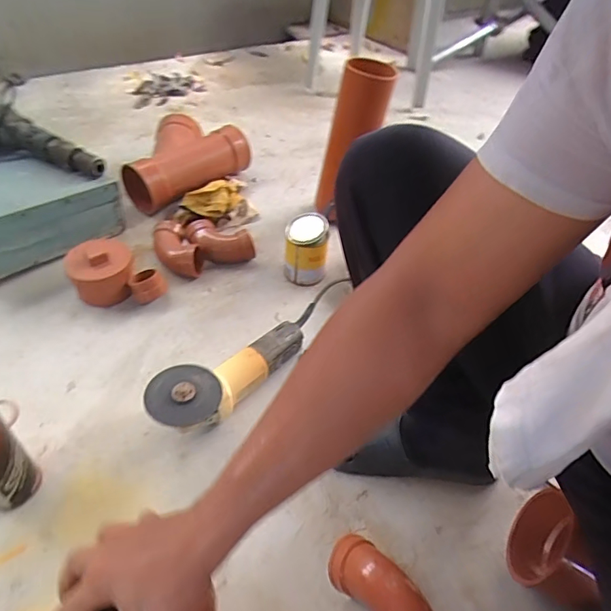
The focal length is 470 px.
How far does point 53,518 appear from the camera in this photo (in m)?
0.59

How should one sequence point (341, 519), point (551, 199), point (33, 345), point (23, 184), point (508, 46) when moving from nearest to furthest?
point (551, 199) < point (341, 519) < point (33, 345) < point (23, 184) < point (508, 46)

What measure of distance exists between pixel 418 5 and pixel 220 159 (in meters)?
0.78

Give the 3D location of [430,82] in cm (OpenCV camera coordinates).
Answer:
(36.4, -64.8, 136.3)

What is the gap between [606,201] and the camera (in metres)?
0.25

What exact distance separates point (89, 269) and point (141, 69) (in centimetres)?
87.2

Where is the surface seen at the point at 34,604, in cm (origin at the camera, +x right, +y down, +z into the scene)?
(-30.3, 33.4, 52.3)

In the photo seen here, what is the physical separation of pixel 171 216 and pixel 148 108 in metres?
0.47

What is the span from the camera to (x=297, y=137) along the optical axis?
1.25 meters

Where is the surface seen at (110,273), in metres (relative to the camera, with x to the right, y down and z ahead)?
(-0.333, -0.055, 0.798)

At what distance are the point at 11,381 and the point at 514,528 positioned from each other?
0.74m

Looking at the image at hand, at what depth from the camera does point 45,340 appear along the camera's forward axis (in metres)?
0.77

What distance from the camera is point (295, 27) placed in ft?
4.98

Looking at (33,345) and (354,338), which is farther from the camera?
(33,345)

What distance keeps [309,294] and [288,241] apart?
0.11m

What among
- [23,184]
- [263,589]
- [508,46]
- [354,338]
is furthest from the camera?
[508,46]

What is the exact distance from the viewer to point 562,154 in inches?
9.62

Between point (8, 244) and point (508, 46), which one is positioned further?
point (508, 46)

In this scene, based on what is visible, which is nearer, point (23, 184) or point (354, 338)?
point (354, 338)

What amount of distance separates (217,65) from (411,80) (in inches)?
22.73

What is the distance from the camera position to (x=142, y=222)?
3.289 feet

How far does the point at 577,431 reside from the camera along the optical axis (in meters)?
0.24

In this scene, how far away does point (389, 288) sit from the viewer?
0.33 metres
